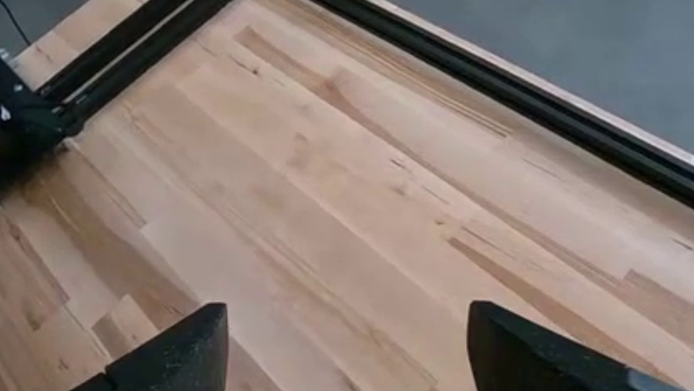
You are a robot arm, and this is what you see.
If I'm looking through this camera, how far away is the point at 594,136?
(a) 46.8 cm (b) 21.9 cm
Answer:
(a) 46.8 cm
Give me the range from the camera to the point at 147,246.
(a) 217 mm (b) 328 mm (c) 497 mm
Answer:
(c) 497 mm
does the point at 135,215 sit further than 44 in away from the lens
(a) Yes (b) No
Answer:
(b) No
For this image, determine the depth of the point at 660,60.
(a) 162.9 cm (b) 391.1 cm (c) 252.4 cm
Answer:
(a) 162.9 cm
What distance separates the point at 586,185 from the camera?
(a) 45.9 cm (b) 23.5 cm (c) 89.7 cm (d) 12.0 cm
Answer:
(a) 45.9 cm
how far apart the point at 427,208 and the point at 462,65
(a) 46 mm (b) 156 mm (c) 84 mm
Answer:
(b) 156 mm
